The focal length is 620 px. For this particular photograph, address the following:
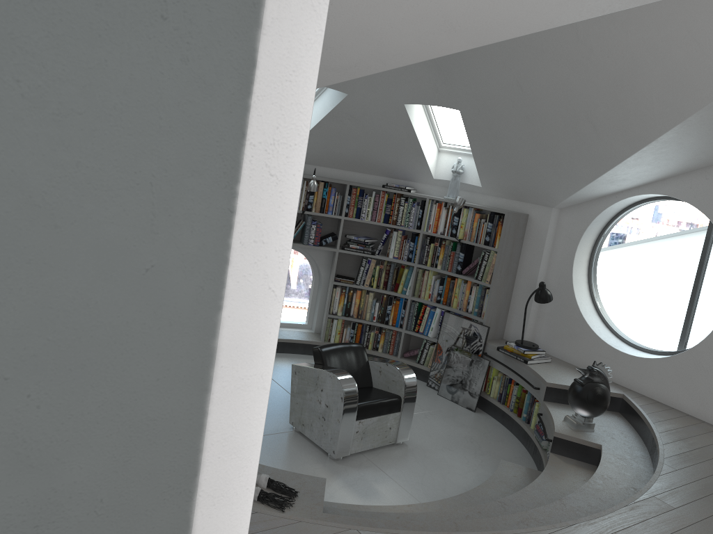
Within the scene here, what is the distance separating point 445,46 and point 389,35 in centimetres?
30

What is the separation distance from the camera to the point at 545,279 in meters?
6.39

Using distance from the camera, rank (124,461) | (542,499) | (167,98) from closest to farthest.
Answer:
(167,98), (124,461), (542,499)

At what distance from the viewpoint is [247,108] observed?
1.37 meters

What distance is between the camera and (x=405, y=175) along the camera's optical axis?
7100mm

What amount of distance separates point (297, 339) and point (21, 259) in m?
6.04

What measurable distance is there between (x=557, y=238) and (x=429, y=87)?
2.06 meters

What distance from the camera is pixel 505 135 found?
18.3 feet

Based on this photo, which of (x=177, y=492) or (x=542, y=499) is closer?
(x=177, y=492)

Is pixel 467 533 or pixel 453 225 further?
pixel 453 225

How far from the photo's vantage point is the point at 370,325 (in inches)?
286

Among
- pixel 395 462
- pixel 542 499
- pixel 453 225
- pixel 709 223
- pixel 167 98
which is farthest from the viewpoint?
pixel 709 223

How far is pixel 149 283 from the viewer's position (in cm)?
133

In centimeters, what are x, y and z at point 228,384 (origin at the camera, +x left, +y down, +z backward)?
(31, 33, -149)

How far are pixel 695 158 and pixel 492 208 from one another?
204 cm

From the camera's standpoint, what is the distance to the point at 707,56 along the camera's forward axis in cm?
347

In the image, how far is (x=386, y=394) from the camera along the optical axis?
5.19 meters

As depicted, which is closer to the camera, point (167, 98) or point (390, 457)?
point (167, 98)

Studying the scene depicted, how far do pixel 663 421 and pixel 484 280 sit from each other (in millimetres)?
2165

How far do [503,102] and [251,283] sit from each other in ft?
13.7

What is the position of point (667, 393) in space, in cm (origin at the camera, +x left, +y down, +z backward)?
(-268, 125, -532)

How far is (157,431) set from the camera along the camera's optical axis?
1.41 meters

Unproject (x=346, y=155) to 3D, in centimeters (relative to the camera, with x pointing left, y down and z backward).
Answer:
(11, -105, -692)
